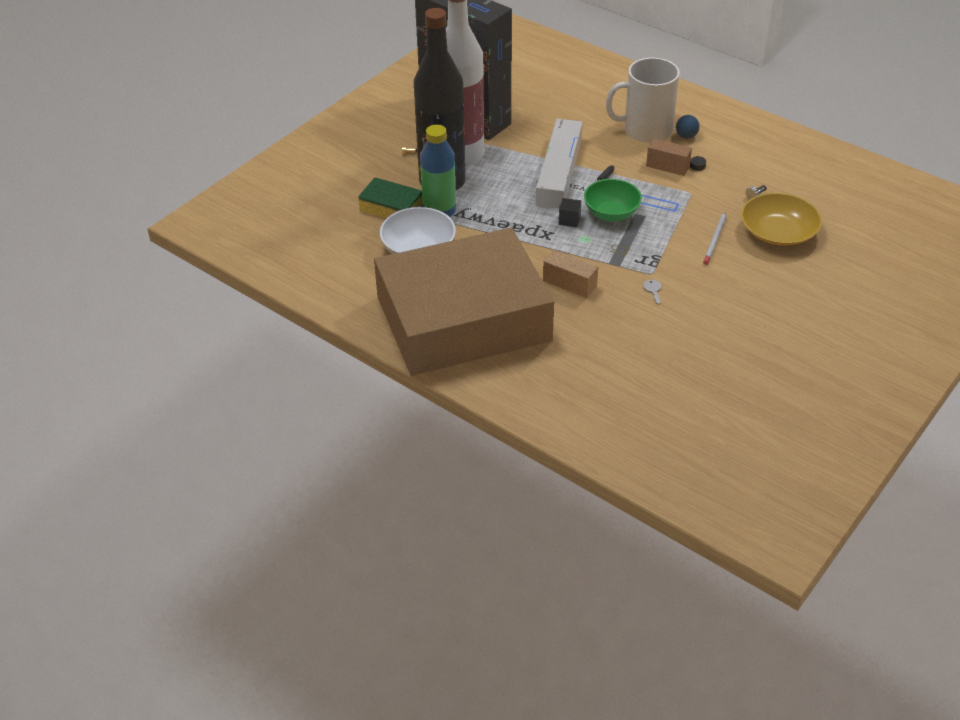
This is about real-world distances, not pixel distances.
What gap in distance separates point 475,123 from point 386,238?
0.26 metres

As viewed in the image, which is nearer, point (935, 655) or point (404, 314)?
point (404, 314)

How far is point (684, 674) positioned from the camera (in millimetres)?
2450

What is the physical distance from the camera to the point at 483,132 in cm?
208.2

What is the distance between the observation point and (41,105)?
3.85m

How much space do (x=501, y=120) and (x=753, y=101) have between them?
1888 millimetres

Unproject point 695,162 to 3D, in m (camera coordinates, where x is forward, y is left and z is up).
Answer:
(2.076, -0.352, 0.323)

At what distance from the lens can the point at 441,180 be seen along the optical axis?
6.372 feet

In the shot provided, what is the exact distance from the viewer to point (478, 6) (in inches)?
79.72

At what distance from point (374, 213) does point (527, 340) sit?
37.9cm

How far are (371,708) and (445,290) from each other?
39.56 inches

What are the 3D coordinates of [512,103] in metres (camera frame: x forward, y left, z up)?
(2.222, -0.057, 0.449)

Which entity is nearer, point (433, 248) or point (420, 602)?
point (433, 248)

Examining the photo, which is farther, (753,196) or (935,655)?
(935,655)

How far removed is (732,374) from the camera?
5.743 feet

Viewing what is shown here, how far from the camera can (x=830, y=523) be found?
5.144 feet

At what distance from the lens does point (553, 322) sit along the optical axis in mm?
1775
